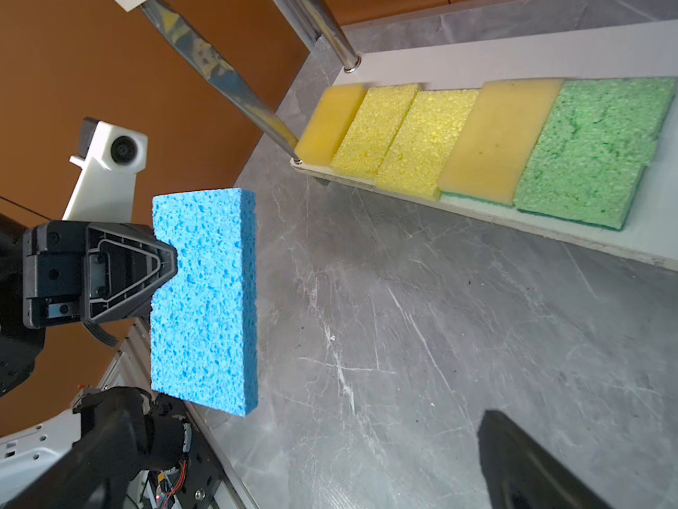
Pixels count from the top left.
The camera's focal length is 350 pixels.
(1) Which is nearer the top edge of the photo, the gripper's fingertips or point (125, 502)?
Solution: the gripper's fingertips
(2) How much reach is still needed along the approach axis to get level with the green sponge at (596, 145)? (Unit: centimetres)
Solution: around 20.3 centimetres
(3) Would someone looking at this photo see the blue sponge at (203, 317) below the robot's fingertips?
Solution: no
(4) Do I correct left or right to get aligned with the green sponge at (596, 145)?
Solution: right
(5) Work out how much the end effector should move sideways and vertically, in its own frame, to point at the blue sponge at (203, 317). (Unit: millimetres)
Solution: 59 millimetres to the left / 52 millimetres down
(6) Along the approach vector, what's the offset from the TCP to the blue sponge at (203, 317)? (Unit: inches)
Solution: around 4.1 inches
